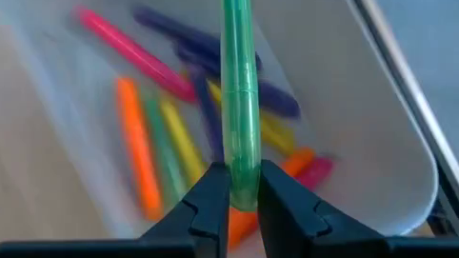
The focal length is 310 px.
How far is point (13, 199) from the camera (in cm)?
18.1
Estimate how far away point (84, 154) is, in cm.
19.0
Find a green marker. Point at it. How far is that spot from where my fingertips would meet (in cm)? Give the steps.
Where the fingertips would meet: pixel (245, 172), depth ≈ 10.9 cm
Green marker: pixel (238, 56), depth ≈ 9.8 cm
Forward = object depth - fingertip depth = 9.8 - 10.9 = -1.1 cm
Right of the fingertips ≈ -0.3 cm
Down from the fingertips ≈ -3.9 cm
Total distance = sqrt(forward^2 + right^2 + down^2) = sqrt((-1.1)^2 + (-0.3)^2 + (-3.9)^2) = 4.1 cm
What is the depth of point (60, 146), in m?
0.188
